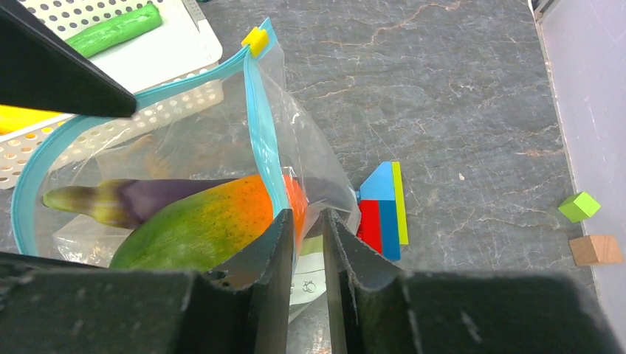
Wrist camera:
> If this picture were projected onto a screen, which side would the green cucumber be on for the audience in front: right or left?
Left.
> Picture this frame reflected across its vertical center line. On which side of the blue block @ column 376, row 189, left or right, does the green cucumber land?
Right.
> If you scatter-plot the objects' pixel coordinates on matplotlib's default y-up axes without inverting them, which of the green cucumber or the blue block @ column 376, row 189 is plotted lower?
The green cucumber.
